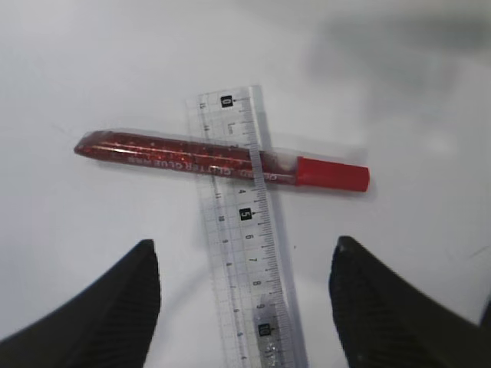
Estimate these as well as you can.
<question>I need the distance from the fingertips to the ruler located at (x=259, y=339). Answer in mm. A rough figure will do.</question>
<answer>roughly 70 mm</answer>
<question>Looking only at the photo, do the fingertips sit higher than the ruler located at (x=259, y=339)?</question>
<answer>yes</answer>
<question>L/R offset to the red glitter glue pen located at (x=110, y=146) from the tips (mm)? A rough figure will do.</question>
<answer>57 mm left</answer>
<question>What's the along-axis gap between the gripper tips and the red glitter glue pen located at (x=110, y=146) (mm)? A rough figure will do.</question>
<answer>roughly 57 mm</answer>
